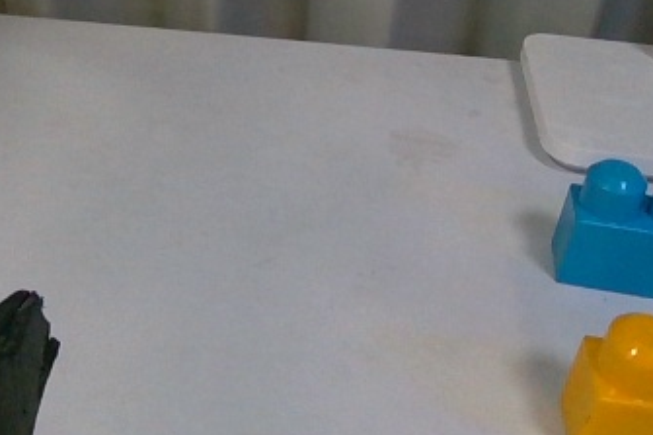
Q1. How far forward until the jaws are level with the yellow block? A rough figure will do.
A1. ~12 cm

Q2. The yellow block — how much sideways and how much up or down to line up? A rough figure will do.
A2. right 11 cm, down 13 cm

